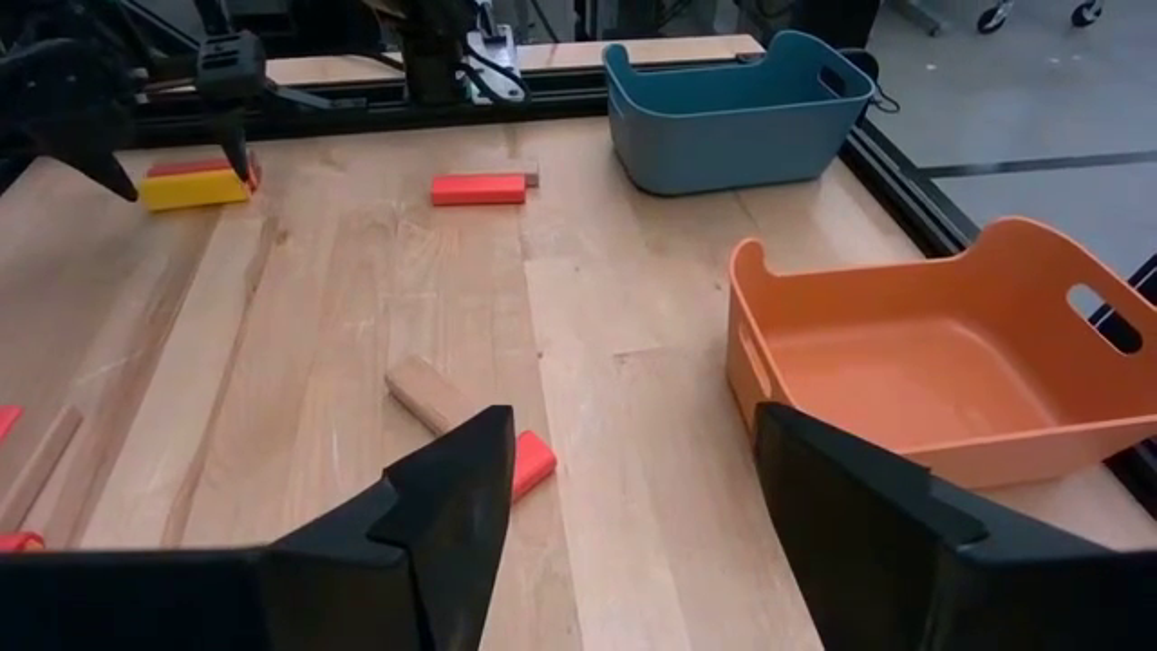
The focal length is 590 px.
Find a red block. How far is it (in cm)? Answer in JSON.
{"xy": [536, 462], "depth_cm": 29.9}
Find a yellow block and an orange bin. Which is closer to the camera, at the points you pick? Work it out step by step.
Yellow block: pixel (203, 188), depth ~ 45.6 cm
Orange bin: pixel (937, 353), depth ~ 36.5 cm
Depths: 36.5 < 45.6
Answer: orange bin
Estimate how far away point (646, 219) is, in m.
0.46
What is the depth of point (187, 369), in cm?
35.3
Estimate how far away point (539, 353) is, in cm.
36.7
